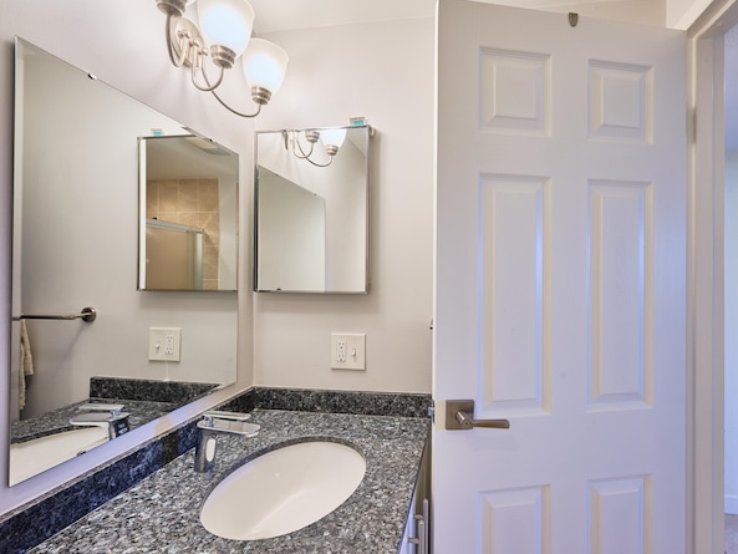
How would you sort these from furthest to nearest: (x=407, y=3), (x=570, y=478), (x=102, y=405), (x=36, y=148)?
(x=407, y=3) → (x=570, y=478) → (x=102, y=405) → (x=36, y=148)

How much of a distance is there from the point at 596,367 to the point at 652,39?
96cm

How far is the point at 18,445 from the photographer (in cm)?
64

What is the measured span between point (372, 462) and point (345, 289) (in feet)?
1.90

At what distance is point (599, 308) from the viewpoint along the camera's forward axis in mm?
1007

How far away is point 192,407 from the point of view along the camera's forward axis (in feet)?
3.61

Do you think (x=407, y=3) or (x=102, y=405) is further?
(x=407, y=3)

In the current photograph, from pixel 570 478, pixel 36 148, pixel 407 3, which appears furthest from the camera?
pixel 407 3

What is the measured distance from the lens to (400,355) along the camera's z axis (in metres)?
1.33

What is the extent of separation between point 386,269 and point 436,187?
442mm

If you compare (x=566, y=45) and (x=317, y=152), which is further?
(x=317, y=152)

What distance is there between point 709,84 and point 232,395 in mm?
1796

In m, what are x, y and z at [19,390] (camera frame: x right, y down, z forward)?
(-0.62, 0.20, 0.65)

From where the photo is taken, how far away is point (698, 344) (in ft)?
3.39

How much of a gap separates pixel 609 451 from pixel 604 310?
39 centimetres

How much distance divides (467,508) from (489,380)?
0.35 metres

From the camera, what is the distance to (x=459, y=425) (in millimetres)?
951

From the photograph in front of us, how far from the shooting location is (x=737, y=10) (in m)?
0.93

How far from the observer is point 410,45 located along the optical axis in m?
1.31

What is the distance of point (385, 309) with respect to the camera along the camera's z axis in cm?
134

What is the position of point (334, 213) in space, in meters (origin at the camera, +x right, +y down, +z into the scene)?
(-0.13, -0.24, 1.33)

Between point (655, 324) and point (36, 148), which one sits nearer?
point (36, 148)

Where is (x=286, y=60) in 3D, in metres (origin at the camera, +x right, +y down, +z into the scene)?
(-0.27, -0.73, 1.21)
